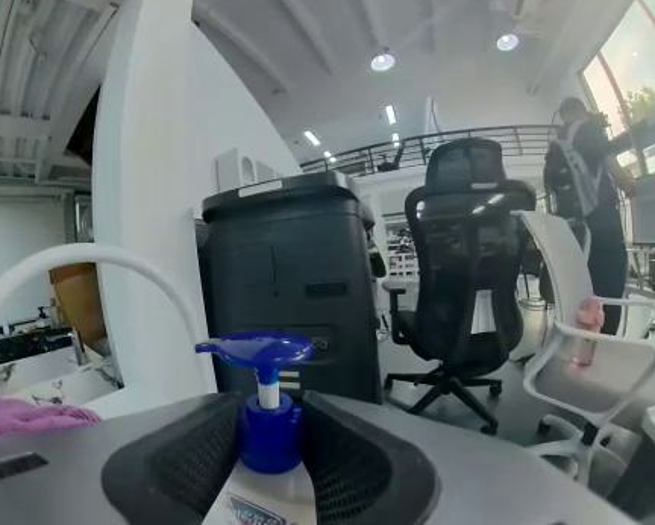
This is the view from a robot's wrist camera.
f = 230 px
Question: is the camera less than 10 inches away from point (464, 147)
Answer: no

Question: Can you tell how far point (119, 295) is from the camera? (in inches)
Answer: approximately 17.1 inches

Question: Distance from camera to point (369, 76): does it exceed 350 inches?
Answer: no

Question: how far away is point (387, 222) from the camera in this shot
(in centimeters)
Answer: approximately 522.9 centimeters

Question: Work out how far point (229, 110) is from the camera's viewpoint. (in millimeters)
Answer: approximately 2087 millimeters

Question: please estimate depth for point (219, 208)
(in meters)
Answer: approximately 0.631 meters

